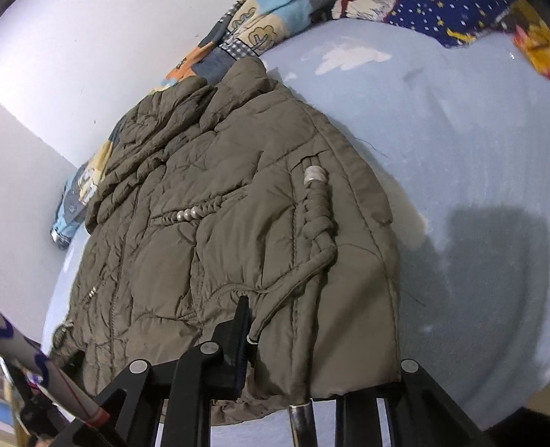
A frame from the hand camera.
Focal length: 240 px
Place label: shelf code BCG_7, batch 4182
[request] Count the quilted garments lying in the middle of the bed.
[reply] There is one quilted garment.
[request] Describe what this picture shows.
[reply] An olive-brown quilted garment lies on a pale blue surface with colourful patterned fabrics around it, and black gripper parts reach in from the bottom edge.
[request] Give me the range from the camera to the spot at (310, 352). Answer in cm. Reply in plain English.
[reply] The distance from the camera to the spot at (310, 352) is 6.6 cm.
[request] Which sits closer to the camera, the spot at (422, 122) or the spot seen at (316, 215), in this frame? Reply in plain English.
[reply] Looking at the spot at (422, 122) and the spot seen at (316, 215), the camera sits closer to the spot seen at (316, 215).
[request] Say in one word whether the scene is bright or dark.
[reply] Bright
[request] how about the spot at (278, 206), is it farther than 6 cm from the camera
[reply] Yes
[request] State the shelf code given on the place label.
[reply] The shelf code is BCG_7.
